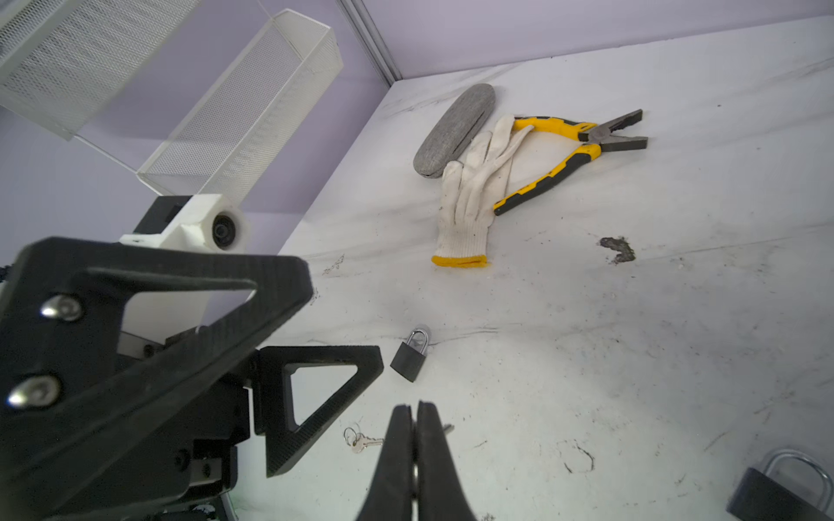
In the real world, the longest dimension of the grey case is about 15.9 cm.
From where the picture was taken, the white work glove is about 36.8 cm away.
Edge to edge, the grey case spans 5.7 cm.
